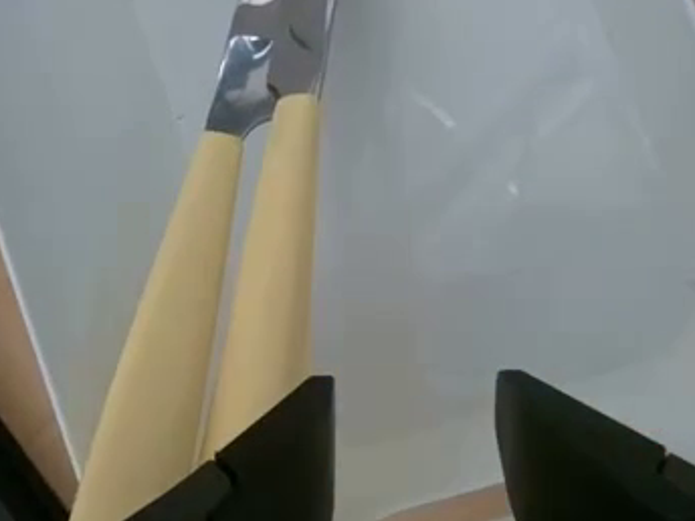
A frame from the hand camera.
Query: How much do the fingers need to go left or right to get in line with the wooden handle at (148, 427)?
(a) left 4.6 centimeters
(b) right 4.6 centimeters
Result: (a) left 4.6 centimeters
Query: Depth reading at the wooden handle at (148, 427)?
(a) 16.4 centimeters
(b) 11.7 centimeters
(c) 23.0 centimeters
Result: (b) 11.7 centimeters
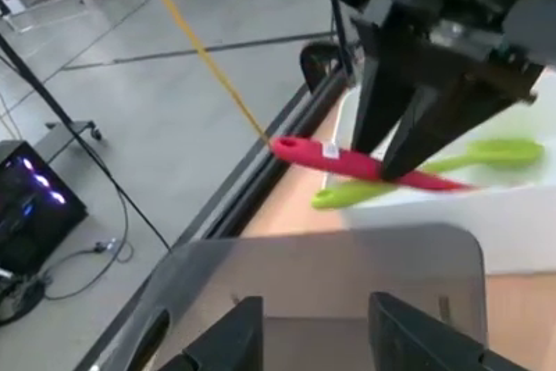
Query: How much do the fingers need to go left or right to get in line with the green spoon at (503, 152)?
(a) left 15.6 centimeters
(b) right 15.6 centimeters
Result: (b) right 15.6 centimeters
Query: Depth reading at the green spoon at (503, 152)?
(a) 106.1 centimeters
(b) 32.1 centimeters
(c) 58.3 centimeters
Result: (b) 32.1 centimeters
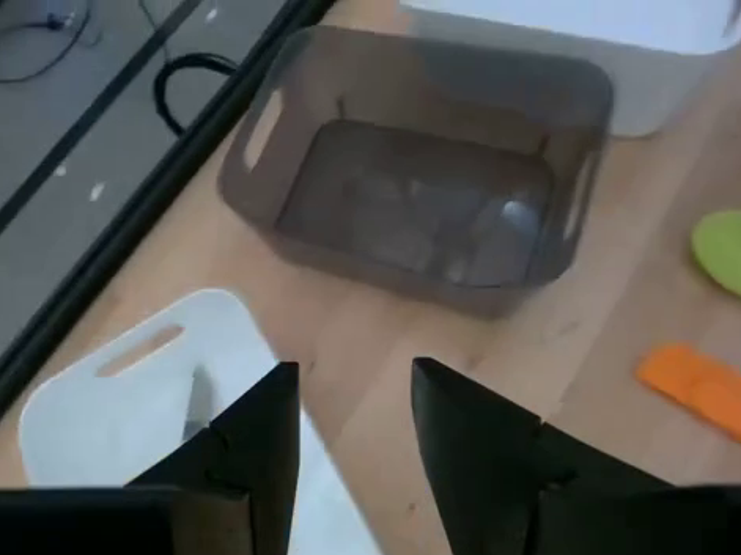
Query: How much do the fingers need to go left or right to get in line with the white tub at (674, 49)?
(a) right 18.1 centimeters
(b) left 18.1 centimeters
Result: (a) right 18.1 centimeters
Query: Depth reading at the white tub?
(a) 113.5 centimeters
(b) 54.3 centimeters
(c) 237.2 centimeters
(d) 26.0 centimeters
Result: (d) 26.0 centimeters
